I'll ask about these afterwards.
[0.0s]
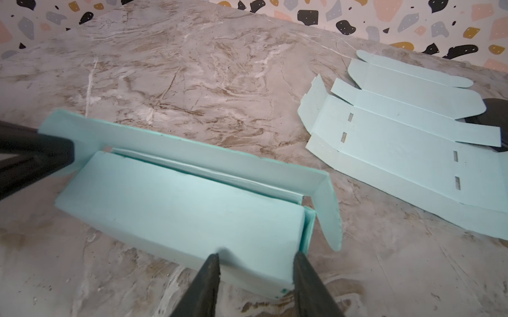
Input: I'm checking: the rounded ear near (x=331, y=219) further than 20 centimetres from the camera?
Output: No.
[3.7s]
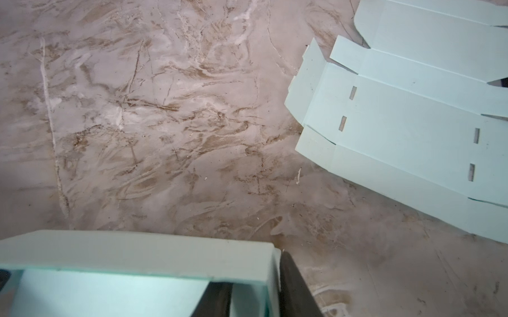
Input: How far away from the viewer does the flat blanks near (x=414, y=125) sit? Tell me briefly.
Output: The depth of the flat blanks near (x=414, y=125) is 22.7 centimetres.
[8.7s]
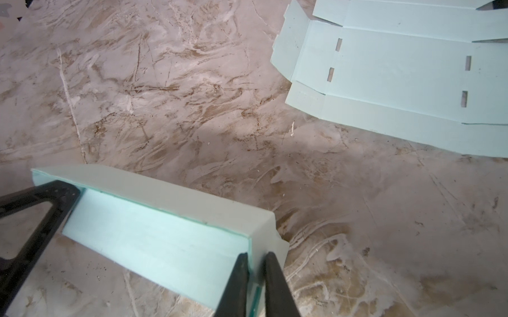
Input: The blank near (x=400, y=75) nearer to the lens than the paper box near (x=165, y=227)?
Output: No.
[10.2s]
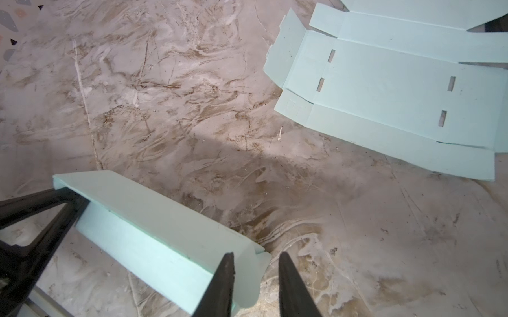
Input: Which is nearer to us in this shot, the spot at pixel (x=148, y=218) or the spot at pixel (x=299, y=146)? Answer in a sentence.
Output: The spot at pixel (x=148, y=218) and the spot at pixel (x=299, y=146) differ in depth, and the closer of them is the spot at pixel (x=148, y=218).
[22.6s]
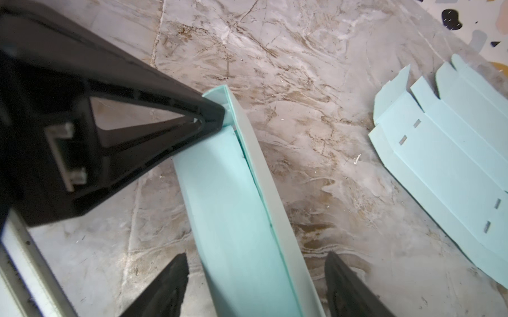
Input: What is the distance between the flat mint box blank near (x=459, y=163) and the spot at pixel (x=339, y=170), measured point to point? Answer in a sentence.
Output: A string stretched from the flat mint box blank near (x=459, y=163) to the spot at pixel (x=339, y=170) would measure 19.5 centimetres.
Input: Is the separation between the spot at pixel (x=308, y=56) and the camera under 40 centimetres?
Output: Yes.
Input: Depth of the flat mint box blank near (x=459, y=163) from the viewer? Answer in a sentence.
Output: From the lens, the flat mint box blank near (x=459, y=163) is about 27.5 centimetres away.
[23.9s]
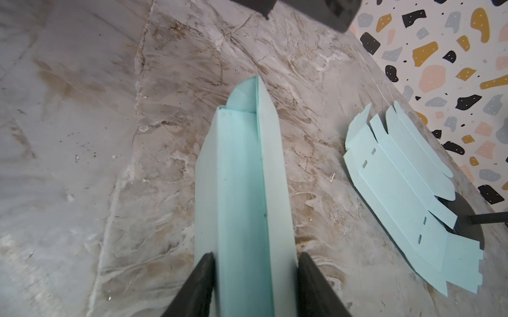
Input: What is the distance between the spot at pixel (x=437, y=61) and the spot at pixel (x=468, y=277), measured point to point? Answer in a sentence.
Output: The spot at pixel (x=437, y=61) and the spot at pixel (x=468, y=277) sit about 44.2 centimetres from each other.
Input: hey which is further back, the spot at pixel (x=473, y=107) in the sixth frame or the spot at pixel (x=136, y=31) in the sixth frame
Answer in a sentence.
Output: Of the spot at pixel (x=473, y=107) in the sixth frame and the spot at pixel (x=136, y=31) in the sixth frame, the camera is farther from the spot at pixel (x=473, y=107) in the sixth frame.
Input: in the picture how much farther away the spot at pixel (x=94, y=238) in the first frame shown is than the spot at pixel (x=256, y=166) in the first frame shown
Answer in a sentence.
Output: The depth of the spot at pixel (x=94, y=238) in the first frame shown exceeds that of the spot at pixel (x=256, y=166) in the first frame shown by 9.5 centimetres.
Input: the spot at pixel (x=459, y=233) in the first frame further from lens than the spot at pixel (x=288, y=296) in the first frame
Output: Yes.
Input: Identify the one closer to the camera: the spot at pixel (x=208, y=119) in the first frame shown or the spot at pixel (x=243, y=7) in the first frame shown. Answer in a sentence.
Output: Comparing the spot at pixel (x=208, y=119) in the first frame shown and the spot at pixel (x=243, y=7) in the first frame shown, the smaller distance from the camera belongs to the spot at pixel (x=208, y=119) in the first frame shown.
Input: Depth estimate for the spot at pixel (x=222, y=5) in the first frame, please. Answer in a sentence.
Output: The camera is separated from the spot at pixel (x=222, y=5) in the first frame by 57.3 centimetres.
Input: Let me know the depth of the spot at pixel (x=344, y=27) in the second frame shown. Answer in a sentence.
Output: Relative to the camera, the spot at pixel (x=344, y=27) in the second frame shown sits at a depth of 27.7 centimetres.
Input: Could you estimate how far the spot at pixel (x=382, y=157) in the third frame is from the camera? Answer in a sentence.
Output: The camera is separated from the spot at pixel (x=382, y=157) in the third frame by 20.9 centimetres.
